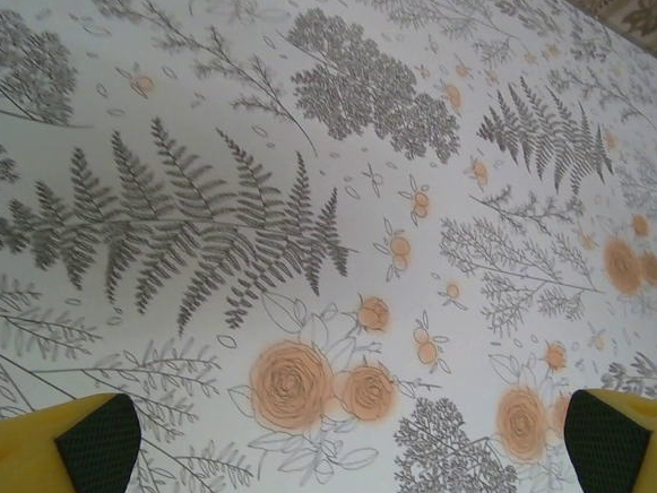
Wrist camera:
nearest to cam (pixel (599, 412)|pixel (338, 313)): pixel (599, 412)
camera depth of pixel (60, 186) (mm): 186
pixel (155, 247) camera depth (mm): 196
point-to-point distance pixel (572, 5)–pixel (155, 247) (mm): 464
